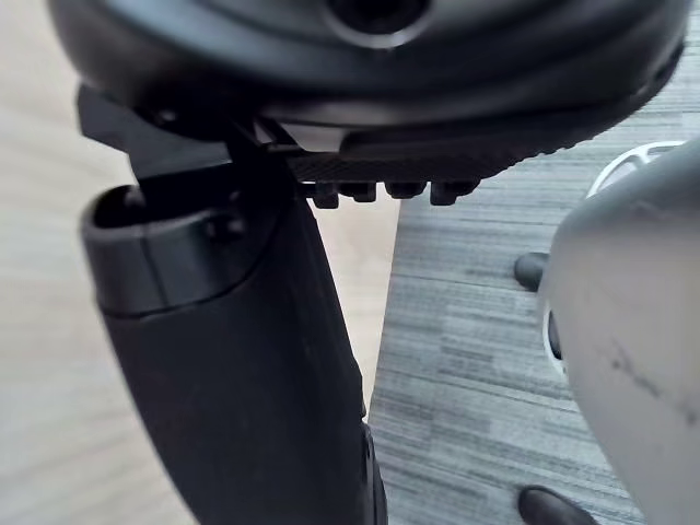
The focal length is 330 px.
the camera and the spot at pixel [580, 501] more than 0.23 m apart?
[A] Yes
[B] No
A

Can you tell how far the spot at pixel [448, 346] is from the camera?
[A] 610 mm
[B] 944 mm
A

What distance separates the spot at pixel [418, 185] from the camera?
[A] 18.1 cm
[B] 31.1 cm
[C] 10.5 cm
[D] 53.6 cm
C

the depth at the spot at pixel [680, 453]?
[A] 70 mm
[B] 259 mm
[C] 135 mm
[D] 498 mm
C

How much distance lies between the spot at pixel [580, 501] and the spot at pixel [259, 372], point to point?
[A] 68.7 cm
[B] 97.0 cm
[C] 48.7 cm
A

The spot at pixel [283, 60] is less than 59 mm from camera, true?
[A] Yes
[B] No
A

